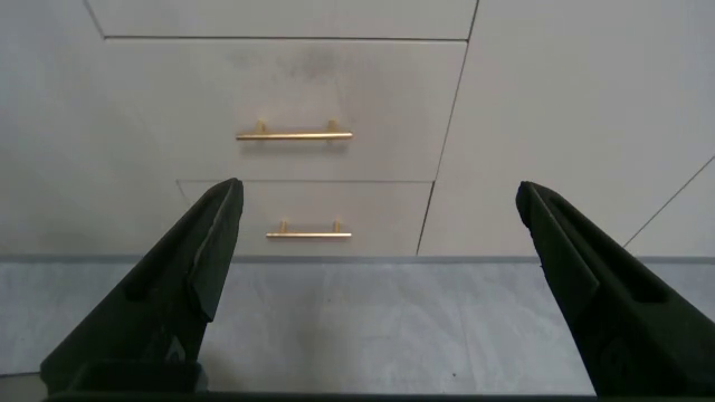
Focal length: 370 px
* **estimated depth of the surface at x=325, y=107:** 47.1 cm.
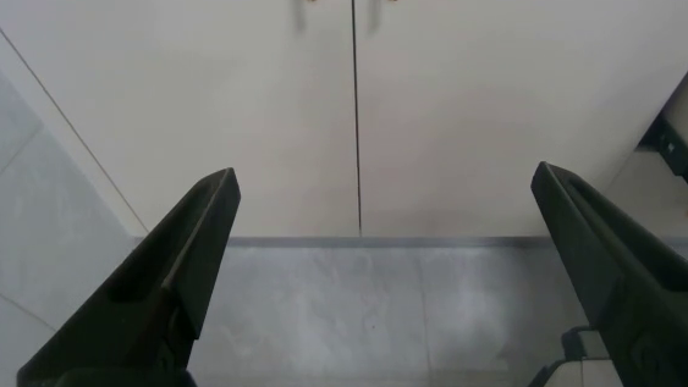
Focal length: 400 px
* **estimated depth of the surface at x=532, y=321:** 70.8 cm.
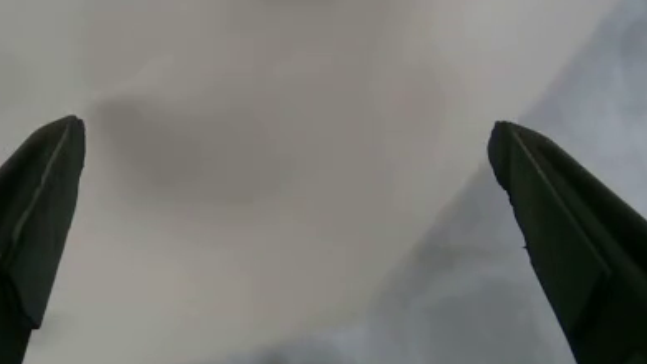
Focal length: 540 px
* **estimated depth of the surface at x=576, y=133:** 59.5 cm.
